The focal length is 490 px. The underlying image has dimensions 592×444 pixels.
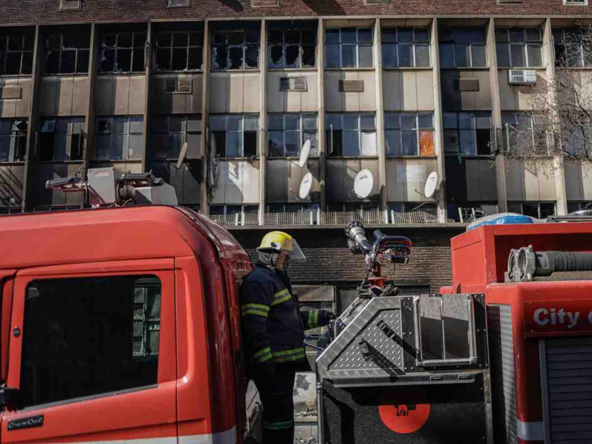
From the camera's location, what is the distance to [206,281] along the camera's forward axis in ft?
8.63

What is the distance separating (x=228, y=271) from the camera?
3096 mm

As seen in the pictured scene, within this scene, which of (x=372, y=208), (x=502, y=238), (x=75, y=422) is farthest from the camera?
(x=372, y=208)

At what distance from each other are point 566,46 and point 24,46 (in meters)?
21.2

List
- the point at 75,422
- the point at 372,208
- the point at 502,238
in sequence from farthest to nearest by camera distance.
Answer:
the point at 372,208, the point at 502,238, the point at 75,422

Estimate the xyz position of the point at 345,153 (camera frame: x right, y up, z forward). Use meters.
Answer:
(1.90, 2.60, 18.63)

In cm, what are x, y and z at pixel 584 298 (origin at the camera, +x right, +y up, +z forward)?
(153, -41, 257)

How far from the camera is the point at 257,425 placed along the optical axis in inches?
131

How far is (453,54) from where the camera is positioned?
19181 millimetres

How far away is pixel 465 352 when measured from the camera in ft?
9.26

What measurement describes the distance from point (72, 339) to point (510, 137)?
1861 centimetres

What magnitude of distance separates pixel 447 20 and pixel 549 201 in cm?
794

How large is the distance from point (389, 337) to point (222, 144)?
16699 mm

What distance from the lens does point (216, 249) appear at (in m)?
2.87

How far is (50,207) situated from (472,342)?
734 inches

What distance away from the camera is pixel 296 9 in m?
19.4

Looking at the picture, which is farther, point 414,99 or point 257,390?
point 414,99

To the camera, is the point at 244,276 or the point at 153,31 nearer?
the point at 244,276

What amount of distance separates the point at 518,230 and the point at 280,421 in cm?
198

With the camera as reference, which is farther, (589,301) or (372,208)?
(372,208)

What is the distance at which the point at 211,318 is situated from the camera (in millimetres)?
2612

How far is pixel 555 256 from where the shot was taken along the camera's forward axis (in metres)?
2.84

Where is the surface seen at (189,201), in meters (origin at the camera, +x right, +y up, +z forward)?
(-3.94, 0.75, 18.31)
